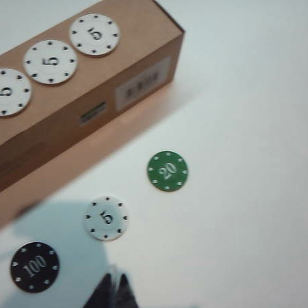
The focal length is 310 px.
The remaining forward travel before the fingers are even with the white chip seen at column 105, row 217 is 14.8 cm.
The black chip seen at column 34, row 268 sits 18.4 cm from the gripper's fingertips.
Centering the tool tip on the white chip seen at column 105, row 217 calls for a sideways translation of 2.5 cm to the left.
